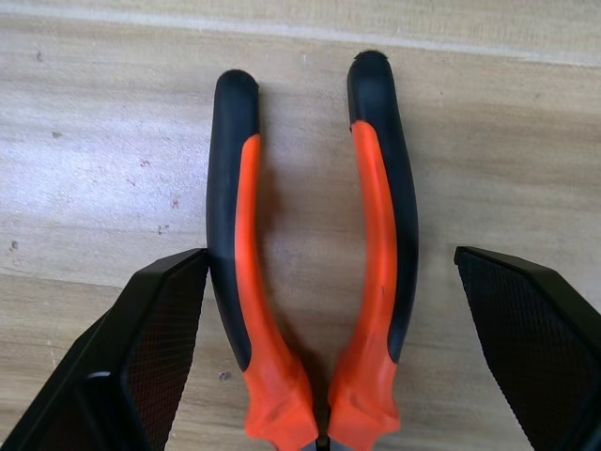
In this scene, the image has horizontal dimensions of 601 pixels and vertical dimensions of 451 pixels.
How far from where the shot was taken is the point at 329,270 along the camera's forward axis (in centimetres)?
11.2

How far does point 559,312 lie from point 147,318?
0.236 feet

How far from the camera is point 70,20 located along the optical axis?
4.40 inches

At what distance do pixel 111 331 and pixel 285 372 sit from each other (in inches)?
1.81

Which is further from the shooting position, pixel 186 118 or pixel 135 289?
pixel 186 118

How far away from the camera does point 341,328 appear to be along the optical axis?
0.112 metres

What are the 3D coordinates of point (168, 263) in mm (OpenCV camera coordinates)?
(-28, 8, 81)

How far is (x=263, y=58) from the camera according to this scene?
0.112m

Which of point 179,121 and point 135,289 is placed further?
point 179,121

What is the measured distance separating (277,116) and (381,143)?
3.4cm

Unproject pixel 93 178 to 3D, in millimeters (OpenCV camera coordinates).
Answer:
(-63, -15, 115)

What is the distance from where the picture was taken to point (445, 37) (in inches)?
4.42

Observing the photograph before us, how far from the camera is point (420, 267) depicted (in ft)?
0.369

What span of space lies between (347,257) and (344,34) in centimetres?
6.8

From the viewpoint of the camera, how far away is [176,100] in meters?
0.113

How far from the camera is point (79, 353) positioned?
0.060 m

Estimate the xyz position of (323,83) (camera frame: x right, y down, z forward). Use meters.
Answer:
(0.009, -0.043, 0.113)

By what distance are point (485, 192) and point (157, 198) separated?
101 millimetres

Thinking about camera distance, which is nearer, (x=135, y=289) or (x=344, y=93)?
(x=135, y=289)

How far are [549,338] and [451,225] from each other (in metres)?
0.051

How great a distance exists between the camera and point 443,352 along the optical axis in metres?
0.113
